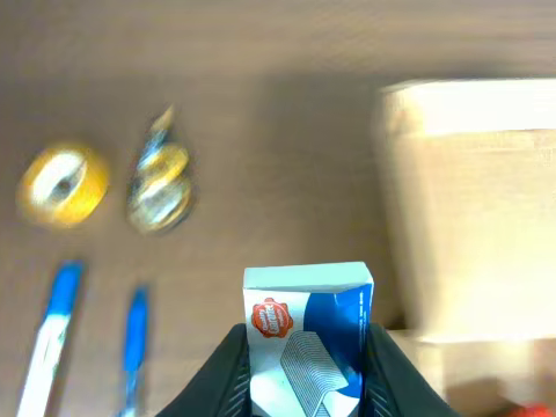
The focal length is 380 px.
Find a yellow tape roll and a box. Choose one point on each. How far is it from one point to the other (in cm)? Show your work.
Yellow tape roll: pixel (63, 187), depth ≈ 28.8 cm
Box: pixel (307, 300), depth ≈ 7.8 cm
Offset across the image ≈ 19.5 cm
Depth offset = 28.8 - 7.8 = 21.0 cm
Straight-line distance = √(offset across the image² + depth offset²) = √(19.5² + 21.0²) = 28.7 cm
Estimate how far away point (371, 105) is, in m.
0.334
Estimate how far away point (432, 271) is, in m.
0.204
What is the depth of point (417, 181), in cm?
22.9
